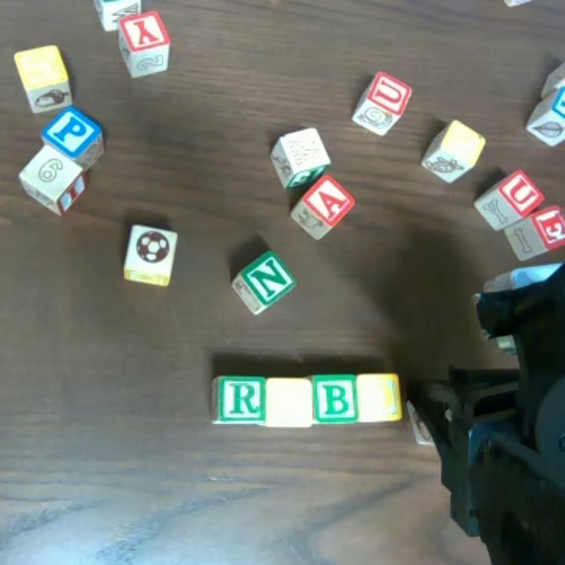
Suppose the camera were aimed squarely at the yellow-faced block at (379, 391). Which way, left or right, should it pan to center the blue-bordered cube at (71, 132)? Return JSON. Answer: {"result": "left"}
Packing a shelf left to right in the order shown in the photo, does the yellow-faced block at (379, 391) go in before or after the blue-bordered cube at (71, 132)? Return JSON. Answer: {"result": "after"}
